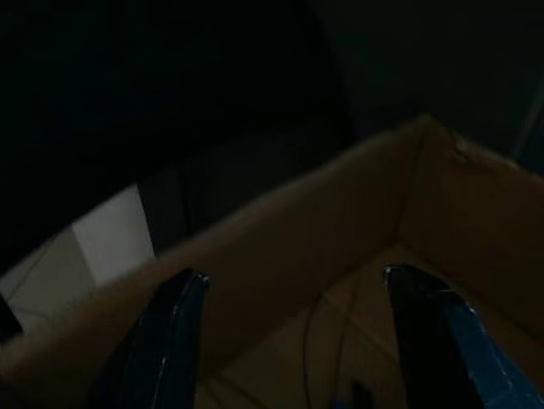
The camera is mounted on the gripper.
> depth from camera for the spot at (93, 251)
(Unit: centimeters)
82.1 centimeters
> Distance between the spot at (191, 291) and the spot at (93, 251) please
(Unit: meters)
0.784 meters
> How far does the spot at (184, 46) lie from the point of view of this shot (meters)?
0.425 meters
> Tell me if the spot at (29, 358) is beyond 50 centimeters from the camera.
no
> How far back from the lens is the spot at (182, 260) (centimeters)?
32.1 centimeters
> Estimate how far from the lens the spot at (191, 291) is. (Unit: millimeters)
96 millimeters
